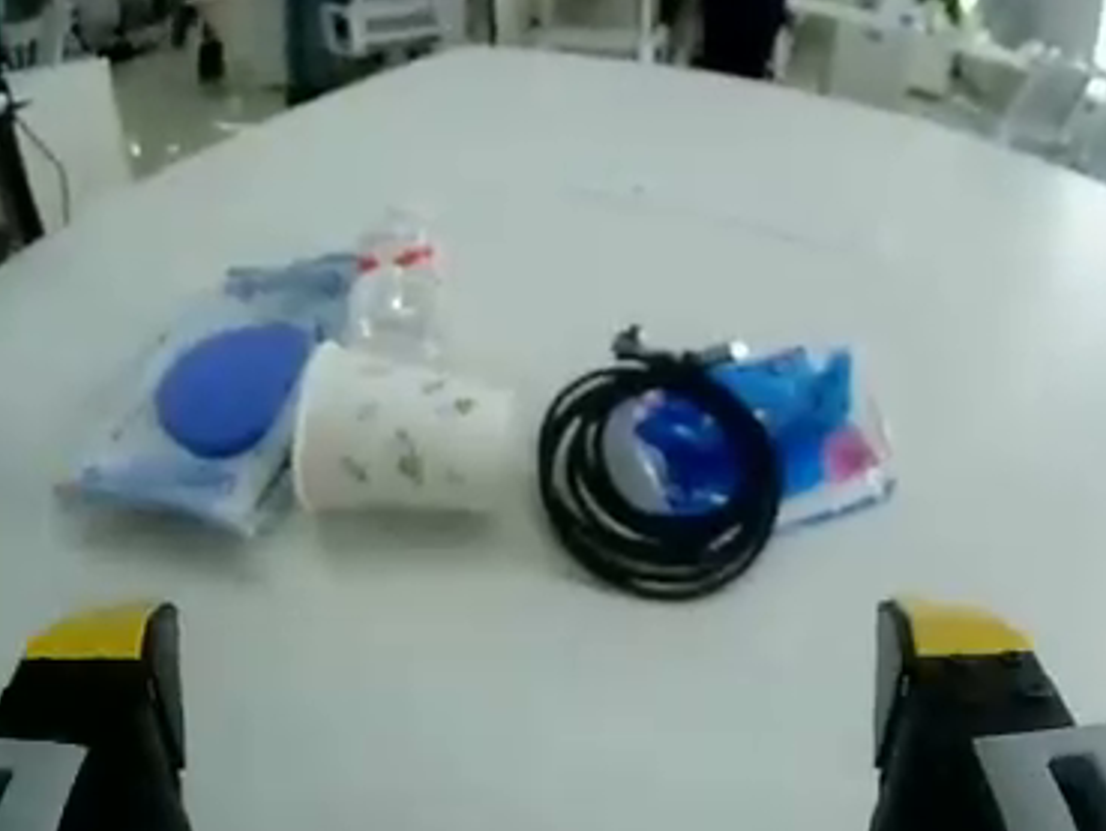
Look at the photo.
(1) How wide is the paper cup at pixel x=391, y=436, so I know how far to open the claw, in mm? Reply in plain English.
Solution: The span of the paper cup at pixel x=391, y=436 from edge to edge is 56mm.
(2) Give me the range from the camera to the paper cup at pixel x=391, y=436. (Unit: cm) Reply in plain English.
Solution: Relative to the camera, the paper cup at pixel x=391, y=436 sits at a depth of 22.9cm.
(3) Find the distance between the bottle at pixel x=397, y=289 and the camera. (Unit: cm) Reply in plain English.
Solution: The bottle at pixel x=397, y=289 lies at roughly 31.8cm from the camera.
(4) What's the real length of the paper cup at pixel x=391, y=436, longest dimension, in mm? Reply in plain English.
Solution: In real life, the paper cup at pixel x=391, y=436 is about 81mm long.
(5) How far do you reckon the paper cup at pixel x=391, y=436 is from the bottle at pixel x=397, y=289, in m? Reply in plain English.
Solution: Straight-line distance, the paper cup at pixel x=391, y=436 to the bottle at pixel x=397, y=289: 0.109m.
